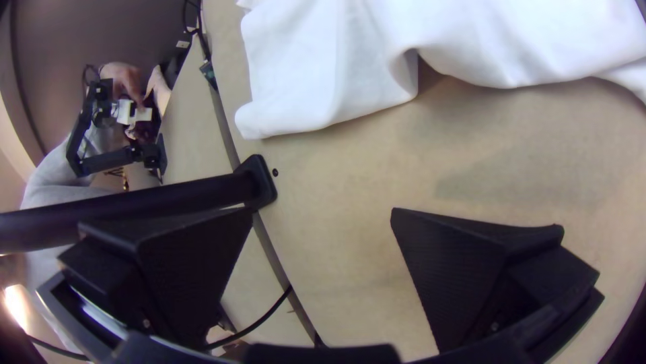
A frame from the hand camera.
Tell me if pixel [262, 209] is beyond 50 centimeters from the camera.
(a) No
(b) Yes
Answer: (a) No
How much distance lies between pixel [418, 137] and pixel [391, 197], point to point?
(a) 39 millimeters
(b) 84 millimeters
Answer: (a) 39 millimeters
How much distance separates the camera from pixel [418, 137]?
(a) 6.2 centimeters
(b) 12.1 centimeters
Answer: (b) 12.1 centimeters
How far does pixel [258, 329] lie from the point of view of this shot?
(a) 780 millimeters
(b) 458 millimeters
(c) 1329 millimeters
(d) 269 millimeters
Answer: (d) 269 millimeters
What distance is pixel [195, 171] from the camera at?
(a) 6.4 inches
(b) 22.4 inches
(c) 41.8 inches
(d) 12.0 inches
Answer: (d) 12.0 inches
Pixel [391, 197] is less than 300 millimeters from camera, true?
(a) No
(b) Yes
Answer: (b) Yes
